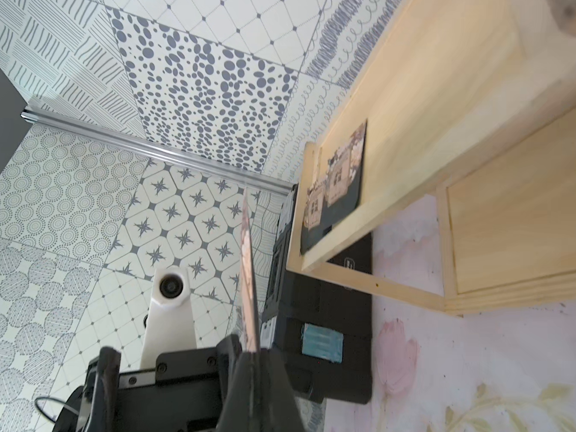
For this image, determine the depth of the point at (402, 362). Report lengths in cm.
47.8 centimetres

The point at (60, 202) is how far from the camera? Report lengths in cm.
67.9 centimetres

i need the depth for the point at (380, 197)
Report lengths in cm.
20.2 centimetres

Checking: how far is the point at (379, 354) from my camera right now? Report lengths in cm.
53.5 centimetres

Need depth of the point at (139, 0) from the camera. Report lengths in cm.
40.7 centimetres

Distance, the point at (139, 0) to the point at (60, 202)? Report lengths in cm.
53.0 centimetres

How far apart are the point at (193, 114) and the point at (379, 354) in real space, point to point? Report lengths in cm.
59.1 centimetres

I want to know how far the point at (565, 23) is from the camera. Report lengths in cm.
8.9 centimetres

